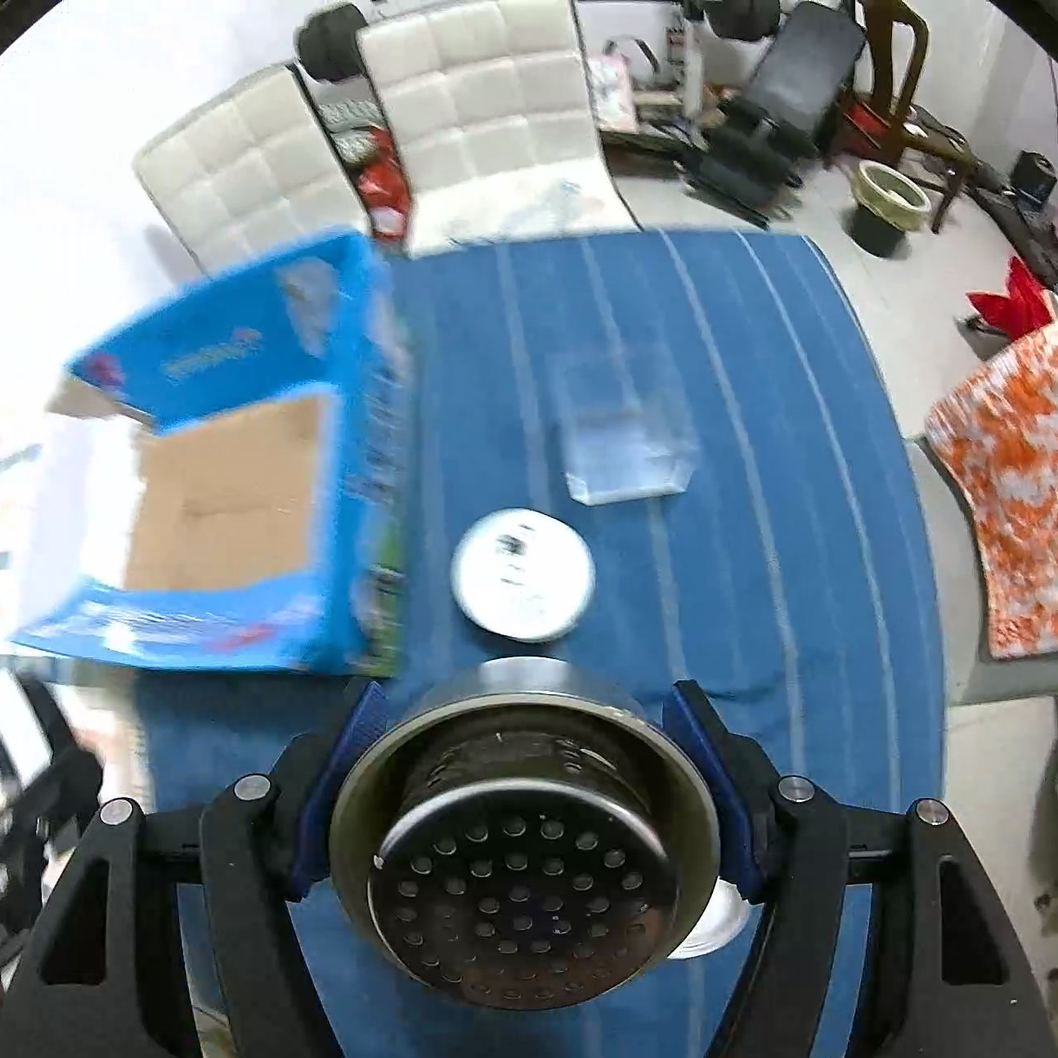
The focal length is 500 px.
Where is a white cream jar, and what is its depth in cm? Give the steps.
Pixel: (523, 585)
Opposite edges: (455, 550), (590, 599)
Span in the image = √((590 - 455)² + (599 - 550)²) = 144 px
True span ≈ 7.4 cm
Distance from the camera = focal length × true span / span in the image = 500 × 7.4 / 144 = 25.7 cm
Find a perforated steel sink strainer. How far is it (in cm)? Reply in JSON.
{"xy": [523, 859], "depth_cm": 6.4}
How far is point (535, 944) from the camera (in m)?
0.06
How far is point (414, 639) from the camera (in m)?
0.29
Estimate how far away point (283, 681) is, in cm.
29.5
